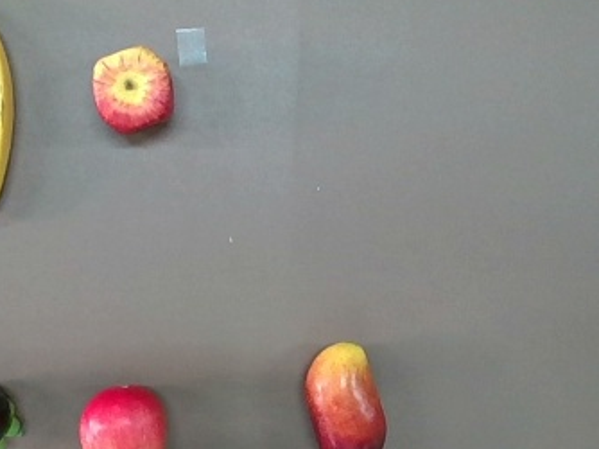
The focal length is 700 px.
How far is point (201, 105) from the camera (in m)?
0.602
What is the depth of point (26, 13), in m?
0.586
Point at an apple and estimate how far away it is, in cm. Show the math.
Location: (133, 90)
Opposite edges: (120, 50), (146, 129)
Apparent size = √((146 − 120)² + (129 − 50)²) = 83 px
True size ≈ 6.3 cm
Distance from the camera = focal length × true size / apparent size = 700 × 6.3 / 83 = 53.1 cm
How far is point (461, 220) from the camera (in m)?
0.625
